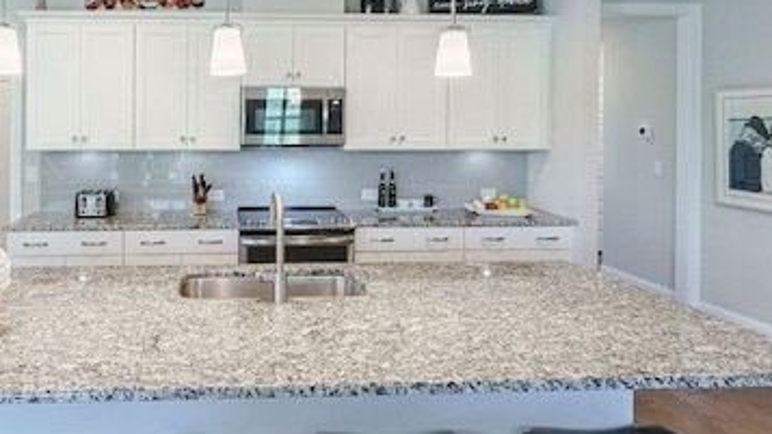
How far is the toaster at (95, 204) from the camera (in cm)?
449.2
